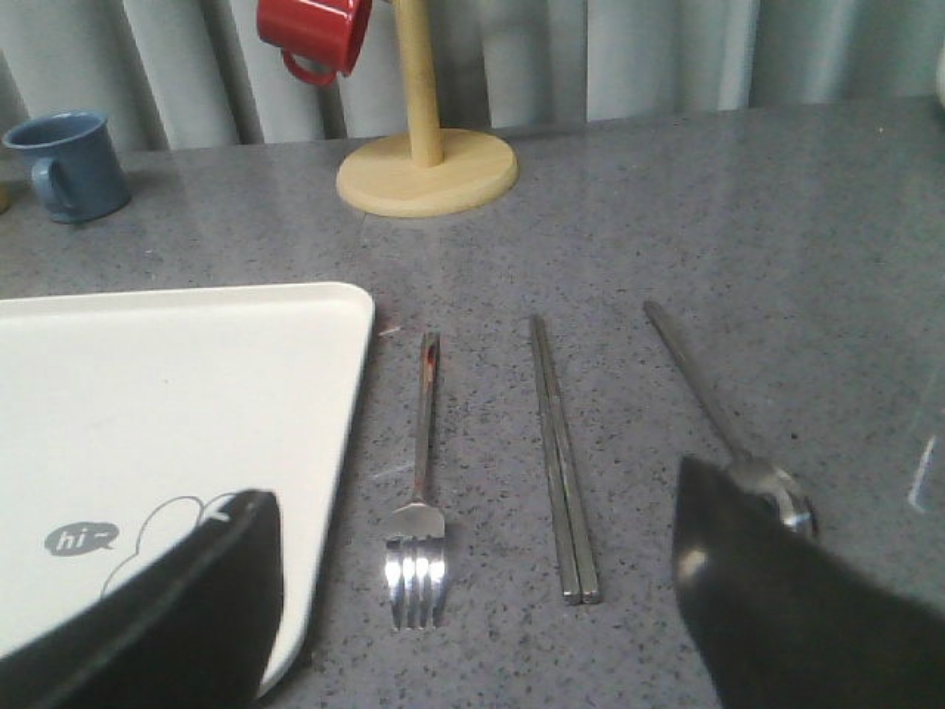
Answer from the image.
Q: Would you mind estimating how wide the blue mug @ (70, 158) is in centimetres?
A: 6.4 centimeters
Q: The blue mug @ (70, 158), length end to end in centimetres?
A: 9.3 centimeters
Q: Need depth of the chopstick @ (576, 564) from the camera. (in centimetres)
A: 28.7 centimeters
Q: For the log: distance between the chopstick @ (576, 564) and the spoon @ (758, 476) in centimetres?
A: 8.8 centimeters
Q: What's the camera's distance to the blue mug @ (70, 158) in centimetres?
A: 54.4 centimeters
